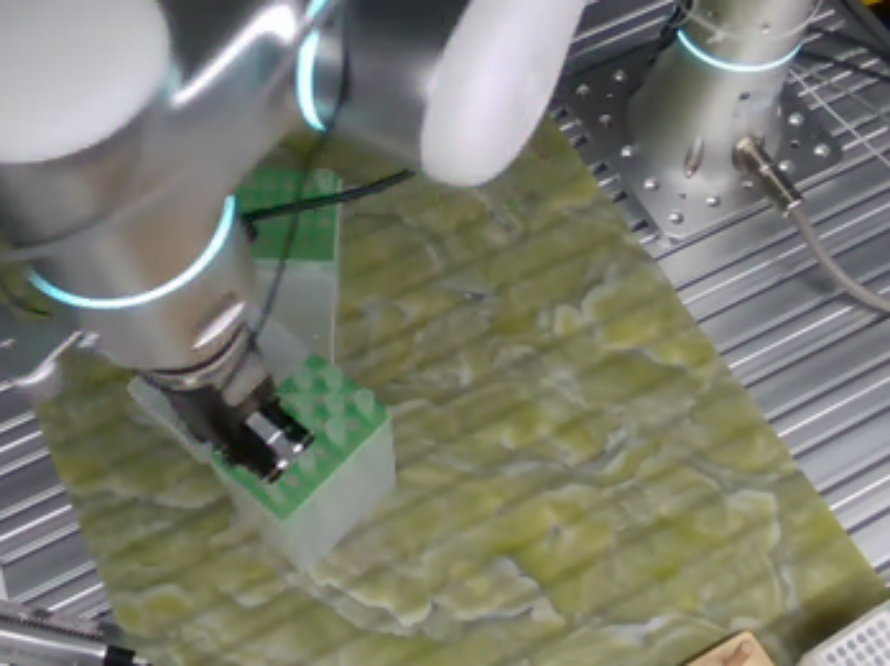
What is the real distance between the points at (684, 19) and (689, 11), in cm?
1.4
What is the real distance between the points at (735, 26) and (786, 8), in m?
0.045
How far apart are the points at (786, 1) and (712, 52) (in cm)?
8.6
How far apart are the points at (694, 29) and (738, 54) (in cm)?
4.5
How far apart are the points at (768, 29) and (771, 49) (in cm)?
3.0
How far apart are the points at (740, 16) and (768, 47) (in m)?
0.049
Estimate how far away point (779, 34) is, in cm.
104.2
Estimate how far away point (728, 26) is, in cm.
103.8
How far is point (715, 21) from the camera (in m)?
1.041
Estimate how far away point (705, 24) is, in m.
1.052
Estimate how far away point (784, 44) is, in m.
1.060
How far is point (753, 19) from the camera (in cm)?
102.2
